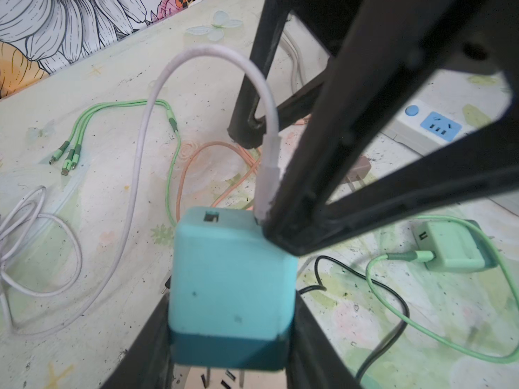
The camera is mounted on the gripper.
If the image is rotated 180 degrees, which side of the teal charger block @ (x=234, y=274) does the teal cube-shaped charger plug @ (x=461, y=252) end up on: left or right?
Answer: Left
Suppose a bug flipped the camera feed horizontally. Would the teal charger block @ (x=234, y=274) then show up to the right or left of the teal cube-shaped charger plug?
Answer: Right
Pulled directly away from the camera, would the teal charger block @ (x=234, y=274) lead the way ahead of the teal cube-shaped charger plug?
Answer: No
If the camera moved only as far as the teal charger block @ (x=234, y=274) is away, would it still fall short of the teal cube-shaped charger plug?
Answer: Yes
